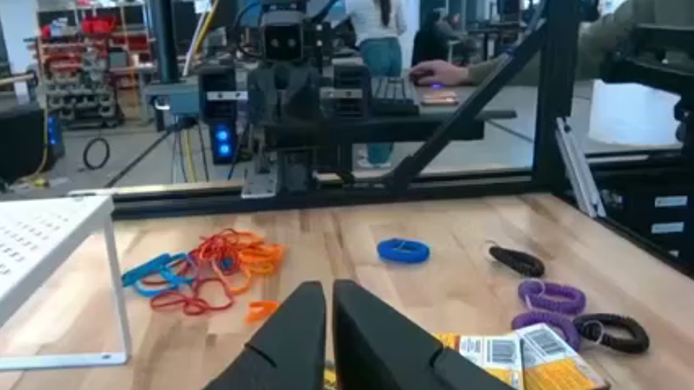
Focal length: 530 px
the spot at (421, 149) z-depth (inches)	30.2
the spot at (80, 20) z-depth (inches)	167.8
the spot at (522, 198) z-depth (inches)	30.2
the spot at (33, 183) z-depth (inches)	158.8
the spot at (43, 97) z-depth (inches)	169.0
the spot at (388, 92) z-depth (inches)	46.8
